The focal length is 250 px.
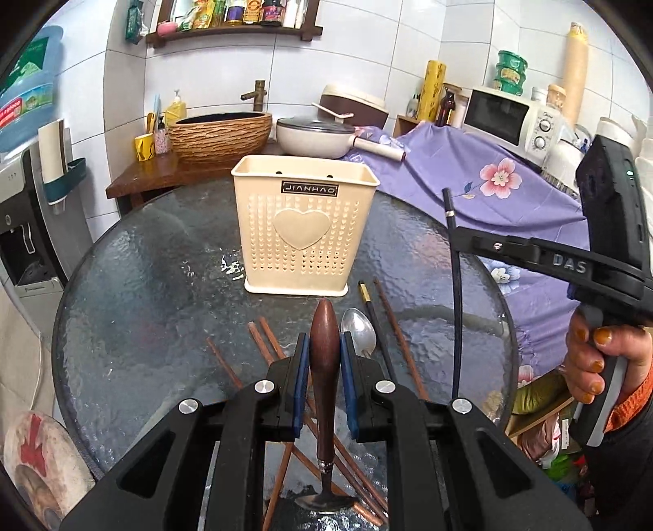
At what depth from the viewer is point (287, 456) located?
0.560 ft

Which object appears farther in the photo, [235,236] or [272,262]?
[235,236]

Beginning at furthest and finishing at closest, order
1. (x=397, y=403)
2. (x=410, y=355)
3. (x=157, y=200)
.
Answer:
(x=157, y=200) > (x=410, y=355) > (x=397, y=403)

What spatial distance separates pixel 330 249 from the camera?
27.4cm

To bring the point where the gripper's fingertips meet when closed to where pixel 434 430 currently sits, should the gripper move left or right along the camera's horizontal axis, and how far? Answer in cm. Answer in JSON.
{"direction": "right", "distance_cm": 3.4}

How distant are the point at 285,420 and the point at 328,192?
0.659 ft

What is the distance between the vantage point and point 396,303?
33.2 cm

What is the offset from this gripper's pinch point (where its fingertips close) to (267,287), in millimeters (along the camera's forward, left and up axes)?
(178, 73, 18)

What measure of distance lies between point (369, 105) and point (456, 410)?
1.091 metres

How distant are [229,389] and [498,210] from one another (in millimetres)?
842

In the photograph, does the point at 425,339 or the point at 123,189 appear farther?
the point at 123,189

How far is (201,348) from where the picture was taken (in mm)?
237

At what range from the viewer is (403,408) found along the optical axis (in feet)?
0.216

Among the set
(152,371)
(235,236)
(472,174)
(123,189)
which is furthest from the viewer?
(472,174)

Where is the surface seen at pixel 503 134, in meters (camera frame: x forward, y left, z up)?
(0.678, -0.693, 0.544)

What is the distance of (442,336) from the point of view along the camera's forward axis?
0.296 m

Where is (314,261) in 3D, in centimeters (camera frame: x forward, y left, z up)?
(28.4, 1.3, 1.5)

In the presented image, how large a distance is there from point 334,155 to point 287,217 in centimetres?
64.6

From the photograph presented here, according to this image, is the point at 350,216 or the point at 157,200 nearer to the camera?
the point at 350,216

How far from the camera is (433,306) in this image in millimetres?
337

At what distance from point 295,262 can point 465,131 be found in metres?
1.046

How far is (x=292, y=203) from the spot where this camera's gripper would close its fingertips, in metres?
0.148

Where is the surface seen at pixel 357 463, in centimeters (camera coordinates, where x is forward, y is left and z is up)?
(17.2, -2.8, -16.4)

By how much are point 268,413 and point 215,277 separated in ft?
0.947

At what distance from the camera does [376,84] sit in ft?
3.245

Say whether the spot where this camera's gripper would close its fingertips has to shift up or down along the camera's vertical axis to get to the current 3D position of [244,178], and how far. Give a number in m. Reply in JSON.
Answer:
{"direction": "up", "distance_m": 0.122}

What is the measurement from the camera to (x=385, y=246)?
1.433 ft
